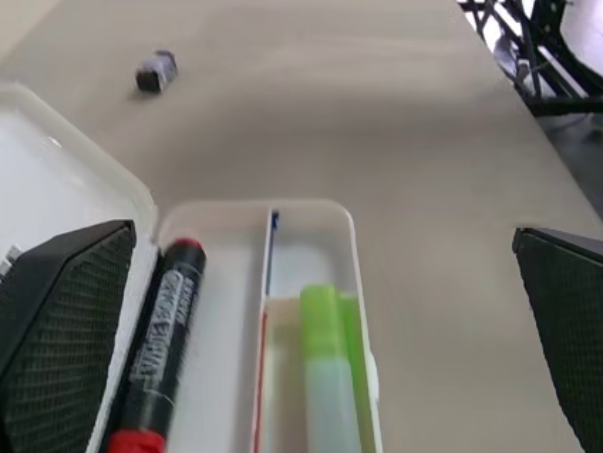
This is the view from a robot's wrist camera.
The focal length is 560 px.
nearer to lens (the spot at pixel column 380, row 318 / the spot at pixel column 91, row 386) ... spot at pixel column 91, row 386
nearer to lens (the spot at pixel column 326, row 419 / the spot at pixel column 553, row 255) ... spot at pixel column 553, row 255
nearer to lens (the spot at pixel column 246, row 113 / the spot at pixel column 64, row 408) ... spot at pixel column 64, row 408
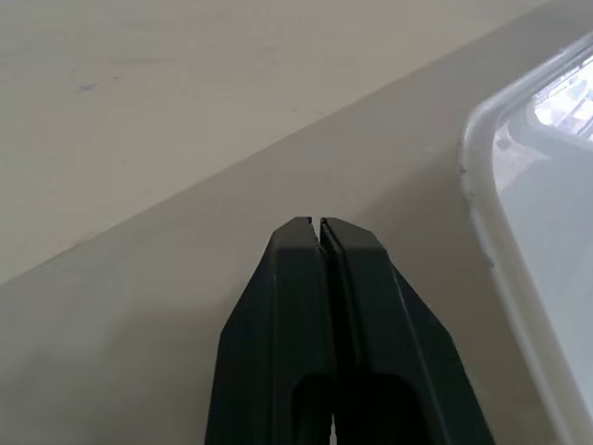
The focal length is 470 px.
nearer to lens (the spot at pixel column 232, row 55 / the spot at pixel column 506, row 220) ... spot at pixel column 506, row 220
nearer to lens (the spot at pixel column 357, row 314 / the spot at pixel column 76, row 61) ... spot at pixel column 357, row 314
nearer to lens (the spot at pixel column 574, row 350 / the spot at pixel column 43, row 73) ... spot at pixel column 574, row 350
